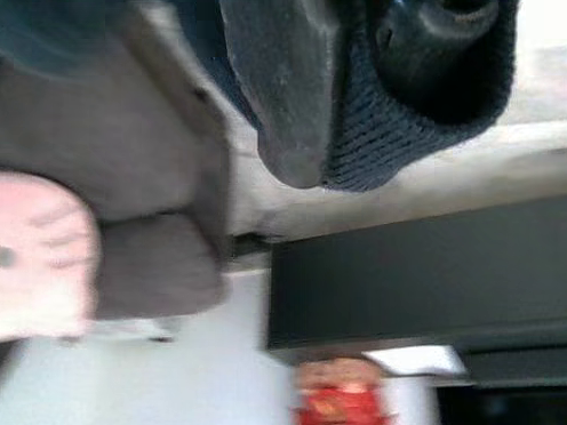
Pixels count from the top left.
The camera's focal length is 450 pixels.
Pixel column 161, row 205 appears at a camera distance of 35.1 in.
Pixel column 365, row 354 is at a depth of 47.3 in.
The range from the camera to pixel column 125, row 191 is 33.0 in.
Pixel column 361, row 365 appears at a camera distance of 48.6 in.
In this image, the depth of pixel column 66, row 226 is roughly 30.5 in.
